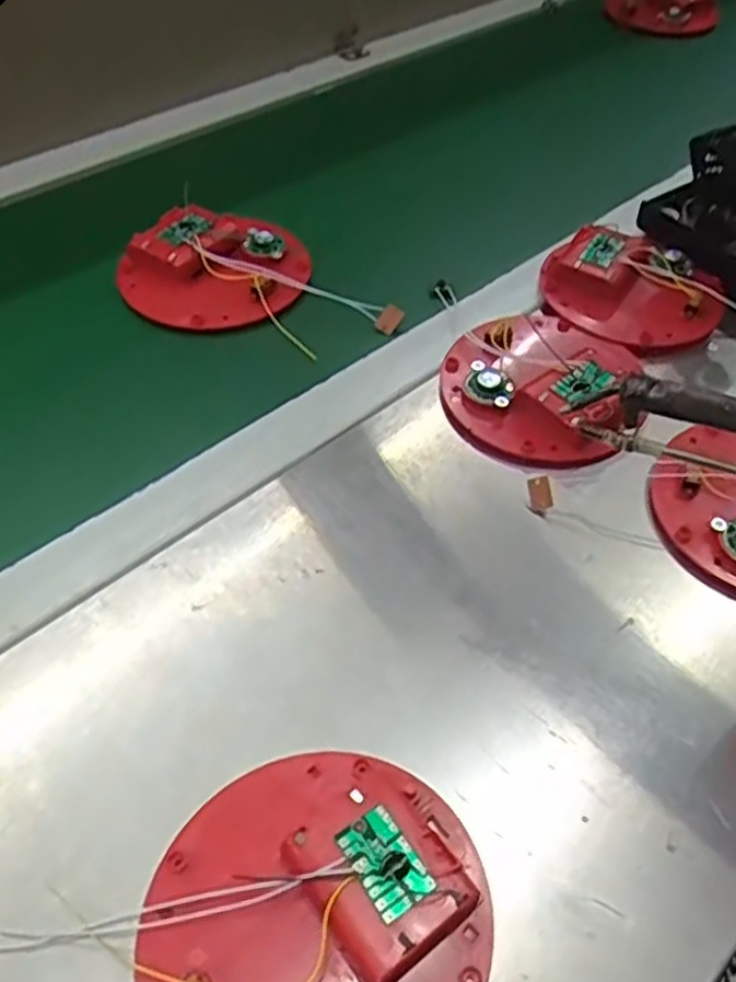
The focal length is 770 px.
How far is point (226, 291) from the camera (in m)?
0.498
